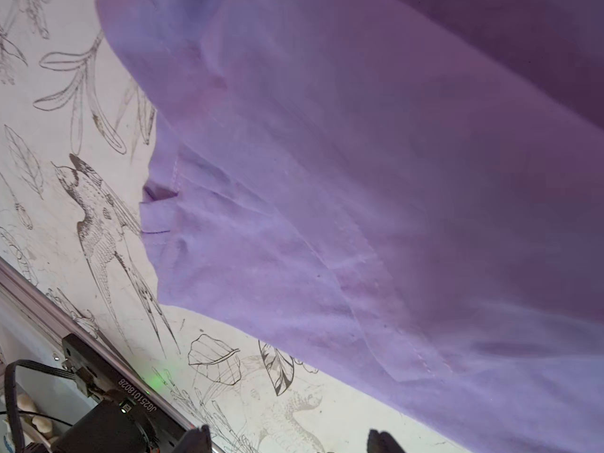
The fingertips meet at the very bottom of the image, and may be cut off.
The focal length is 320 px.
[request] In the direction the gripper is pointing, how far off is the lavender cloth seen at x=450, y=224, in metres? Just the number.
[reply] 0.041
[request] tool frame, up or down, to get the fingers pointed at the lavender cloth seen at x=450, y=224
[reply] up
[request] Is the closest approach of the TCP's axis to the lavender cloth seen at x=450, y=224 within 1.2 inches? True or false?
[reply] false
